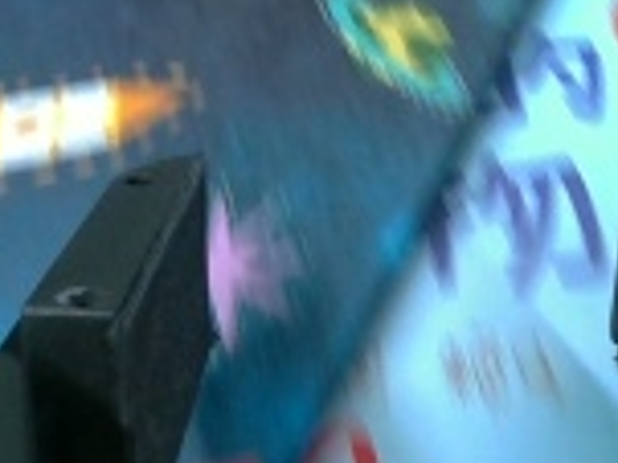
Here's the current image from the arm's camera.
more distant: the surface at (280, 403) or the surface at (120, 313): The surface at (280, 403).
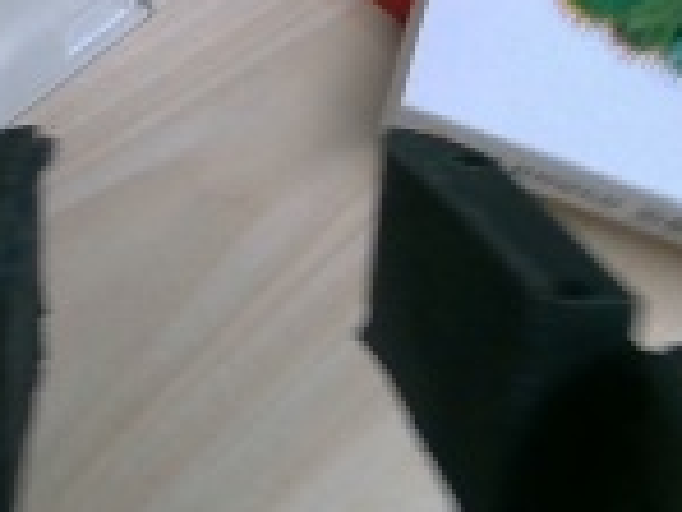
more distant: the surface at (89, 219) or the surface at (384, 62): The surface at (384, 62).
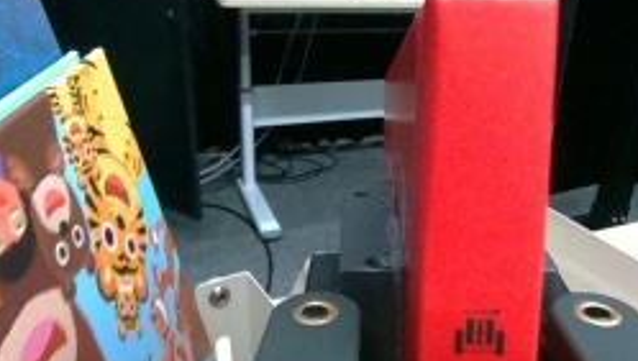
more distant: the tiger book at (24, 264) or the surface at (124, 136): The surface at (124, 136).
